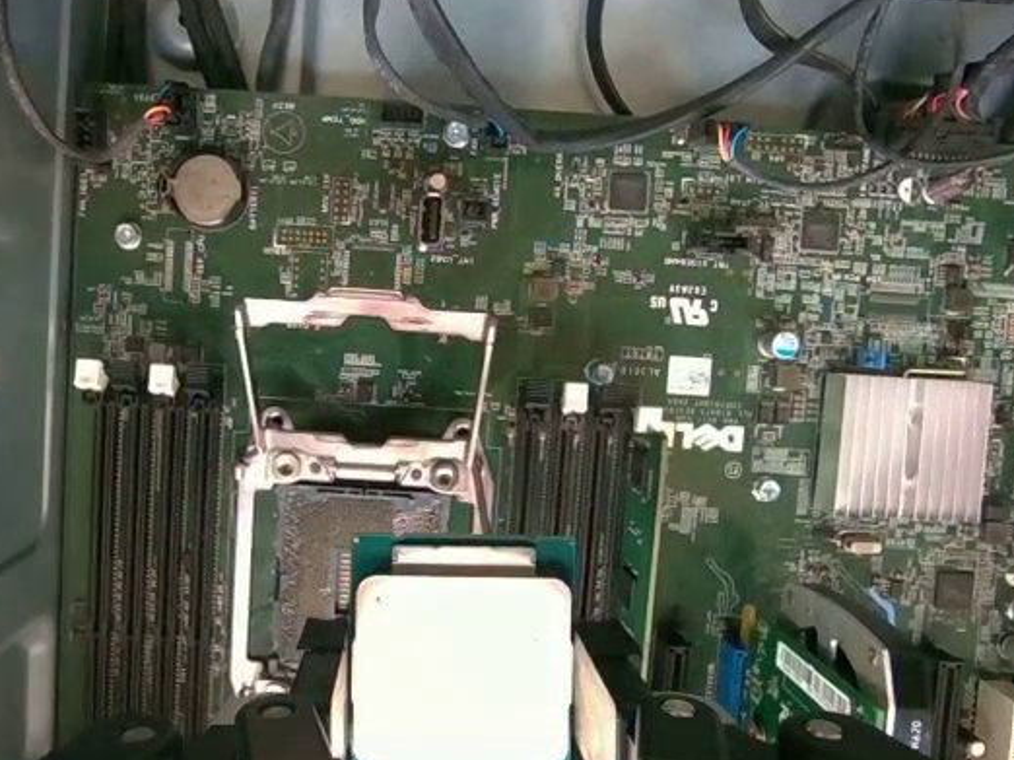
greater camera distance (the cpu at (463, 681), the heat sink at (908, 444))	the heat sink
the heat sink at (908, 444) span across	5 cm
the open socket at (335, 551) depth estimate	23 cm
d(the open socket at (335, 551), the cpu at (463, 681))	9 cm
